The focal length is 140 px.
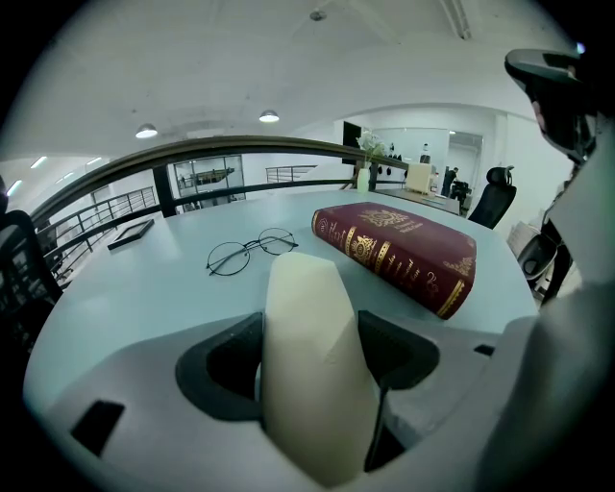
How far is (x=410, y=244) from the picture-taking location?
5.41 inches

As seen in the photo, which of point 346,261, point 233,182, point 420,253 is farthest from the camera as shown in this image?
point 233,182

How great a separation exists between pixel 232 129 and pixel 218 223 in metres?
6.039

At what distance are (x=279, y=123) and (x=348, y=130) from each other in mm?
2251

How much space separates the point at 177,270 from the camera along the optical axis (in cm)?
16.1

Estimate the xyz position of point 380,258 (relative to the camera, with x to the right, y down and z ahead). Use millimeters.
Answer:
(80, 16, 151)

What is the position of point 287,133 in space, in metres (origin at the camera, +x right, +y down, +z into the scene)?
(-0.660, -3.619, 4.008)

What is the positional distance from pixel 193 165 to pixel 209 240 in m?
6.635

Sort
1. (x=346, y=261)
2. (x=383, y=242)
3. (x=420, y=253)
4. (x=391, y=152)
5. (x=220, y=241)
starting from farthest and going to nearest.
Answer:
(x=391, y=152) > (x=220, y=241) > (x=346, y=261) > (x=383, y=242) > (x=420, y=253)

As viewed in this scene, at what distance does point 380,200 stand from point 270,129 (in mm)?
5560

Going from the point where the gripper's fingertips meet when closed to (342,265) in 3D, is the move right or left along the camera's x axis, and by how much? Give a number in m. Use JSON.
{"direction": "right", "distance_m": 0.036}

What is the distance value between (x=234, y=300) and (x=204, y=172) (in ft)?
22.134

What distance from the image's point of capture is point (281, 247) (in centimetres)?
21.8

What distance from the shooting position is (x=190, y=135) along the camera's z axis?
323.7 centimetres

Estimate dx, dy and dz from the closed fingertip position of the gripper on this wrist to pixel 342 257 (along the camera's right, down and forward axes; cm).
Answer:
(4.0, -3.6, 8.9)

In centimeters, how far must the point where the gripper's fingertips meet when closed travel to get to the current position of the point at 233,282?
10.0

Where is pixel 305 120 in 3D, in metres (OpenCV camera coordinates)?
(-0.085, -3.458, 3.319)

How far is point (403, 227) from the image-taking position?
0.178 metres

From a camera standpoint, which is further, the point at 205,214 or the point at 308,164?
the point at 308,164

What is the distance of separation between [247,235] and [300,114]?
466.5 cm

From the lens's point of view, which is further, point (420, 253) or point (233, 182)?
point (233, 182)

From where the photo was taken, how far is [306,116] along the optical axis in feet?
10.493

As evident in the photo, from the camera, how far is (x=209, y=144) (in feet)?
1.460

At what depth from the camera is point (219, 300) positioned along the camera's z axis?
124mm

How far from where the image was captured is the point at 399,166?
1.244 meters

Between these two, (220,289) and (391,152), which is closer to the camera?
(220,289)
